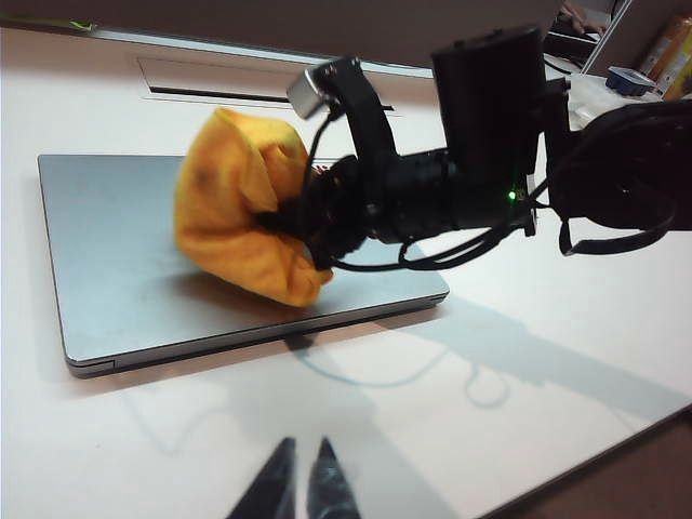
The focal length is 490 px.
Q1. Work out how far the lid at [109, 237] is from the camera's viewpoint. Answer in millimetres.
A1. 392 millimetres

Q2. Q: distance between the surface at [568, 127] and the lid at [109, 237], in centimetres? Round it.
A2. 34 centimetres

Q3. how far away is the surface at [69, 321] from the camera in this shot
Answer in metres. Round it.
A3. 0.33 metres

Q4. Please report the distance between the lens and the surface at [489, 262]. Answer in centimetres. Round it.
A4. 57 centimetres

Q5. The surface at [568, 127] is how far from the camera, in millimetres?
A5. 277 millimetres

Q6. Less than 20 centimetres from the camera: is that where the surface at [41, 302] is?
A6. no

